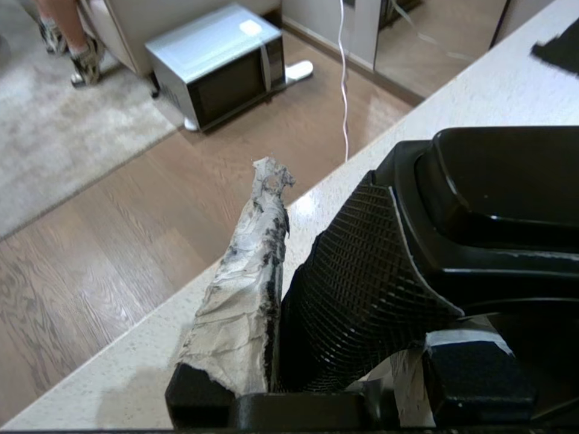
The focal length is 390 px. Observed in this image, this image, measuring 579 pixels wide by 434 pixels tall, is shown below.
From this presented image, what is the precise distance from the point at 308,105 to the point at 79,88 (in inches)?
48.77

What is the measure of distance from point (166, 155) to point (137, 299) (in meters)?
0.68

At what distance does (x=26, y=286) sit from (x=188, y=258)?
1.986ft

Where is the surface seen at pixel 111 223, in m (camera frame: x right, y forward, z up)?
(-0.714, 1.563, -0.027)

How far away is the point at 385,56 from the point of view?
1924 mm

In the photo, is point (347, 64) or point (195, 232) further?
point (347, 64)

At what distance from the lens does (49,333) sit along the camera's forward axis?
1324 millimetres

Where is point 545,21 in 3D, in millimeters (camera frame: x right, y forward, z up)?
(434, 659, 332)

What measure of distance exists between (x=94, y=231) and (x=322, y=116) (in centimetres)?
109.1

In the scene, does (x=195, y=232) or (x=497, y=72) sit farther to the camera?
(x=195, y=232)

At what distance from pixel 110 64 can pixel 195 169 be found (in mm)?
974

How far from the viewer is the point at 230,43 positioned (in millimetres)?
1679

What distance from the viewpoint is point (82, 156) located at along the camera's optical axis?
70.25 inches

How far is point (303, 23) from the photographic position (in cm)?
205.0

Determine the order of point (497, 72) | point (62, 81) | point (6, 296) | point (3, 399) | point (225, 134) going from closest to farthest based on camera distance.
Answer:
point (497, 72) < point (3, 399) < point (6, 296) < point (225, 134) < point (62, 81)

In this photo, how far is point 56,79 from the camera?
2.14 m

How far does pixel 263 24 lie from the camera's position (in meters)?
1.74

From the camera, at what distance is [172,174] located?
168.3 cm

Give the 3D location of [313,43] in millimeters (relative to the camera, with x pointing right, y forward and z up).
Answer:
(127, 2083, 923)

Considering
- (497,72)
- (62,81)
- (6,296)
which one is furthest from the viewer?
(62,81)

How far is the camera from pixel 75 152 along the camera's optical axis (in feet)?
5.92

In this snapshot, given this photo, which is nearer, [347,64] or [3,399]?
[3,399]

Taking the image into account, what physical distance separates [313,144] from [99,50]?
49.68 inches
